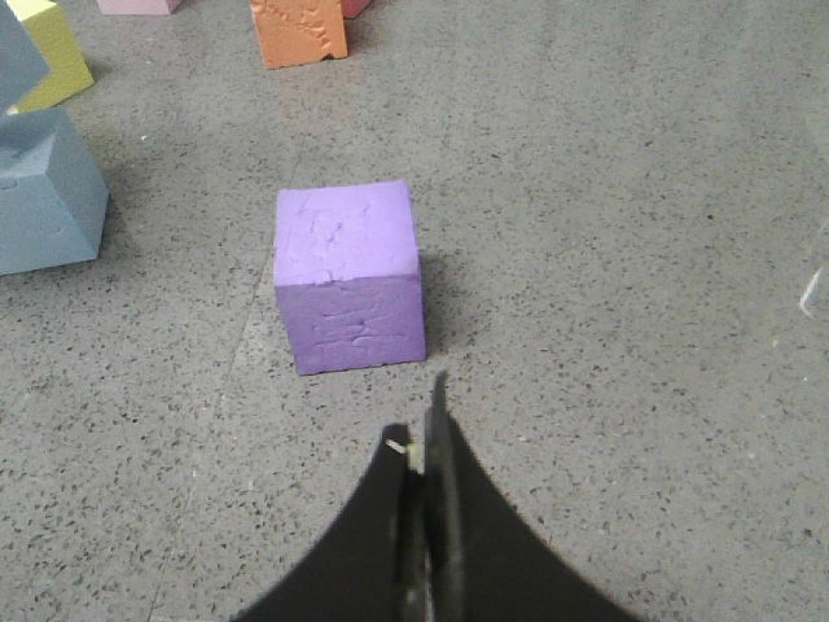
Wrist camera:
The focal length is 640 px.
**Horizontally in the camera view, the space between the purple cube at (346, 264) and the blue block at (53, 188) lies on which side of the purple cube at (346, 264), left or right?**
left

**Interpolating halfway from the blue block at (53, 188) toward the purple cube at (346, 264), is the new point to the left or right of where you started?**
right

